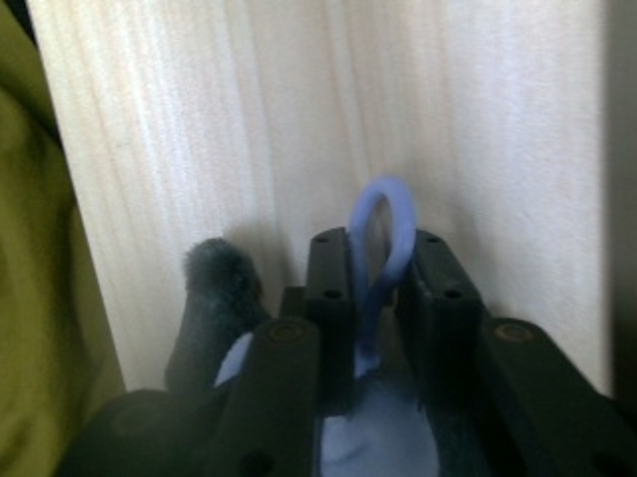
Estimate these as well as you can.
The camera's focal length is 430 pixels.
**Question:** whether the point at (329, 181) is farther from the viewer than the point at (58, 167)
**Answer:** Nope.

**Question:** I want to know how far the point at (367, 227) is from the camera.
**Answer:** 9.2 cm.

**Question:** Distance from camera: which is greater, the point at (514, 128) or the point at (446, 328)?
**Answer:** The point at (514, 128).

